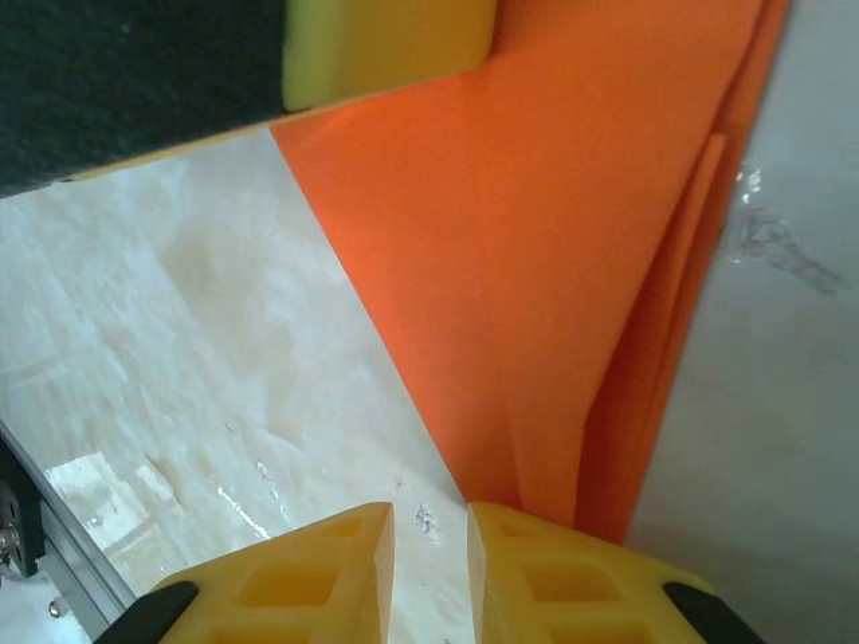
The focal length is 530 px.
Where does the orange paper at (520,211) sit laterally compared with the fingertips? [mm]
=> Roughly 13 mm right.
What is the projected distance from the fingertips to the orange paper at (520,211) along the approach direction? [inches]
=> Around 0.4 in forward.
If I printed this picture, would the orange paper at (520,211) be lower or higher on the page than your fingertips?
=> In the picture, the orange paper at (520,211) appears higher than the fingertips.
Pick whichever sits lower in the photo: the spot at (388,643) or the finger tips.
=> In the photo, the spot at (388,643) appears lower than the finger tips.
